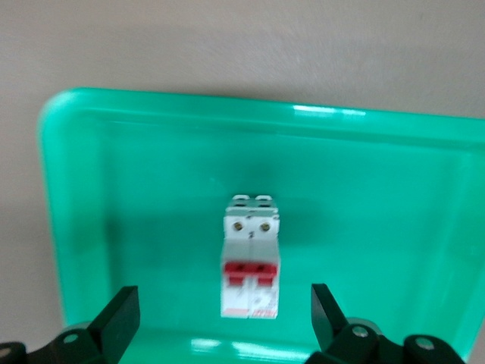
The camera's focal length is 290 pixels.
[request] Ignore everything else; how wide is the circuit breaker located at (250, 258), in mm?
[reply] 34 mm.
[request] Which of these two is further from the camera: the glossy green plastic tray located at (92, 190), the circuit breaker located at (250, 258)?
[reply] The glossy green plastic tray.
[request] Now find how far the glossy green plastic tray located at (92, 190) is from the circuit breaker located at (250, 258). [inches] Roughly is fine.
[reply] 6 in.
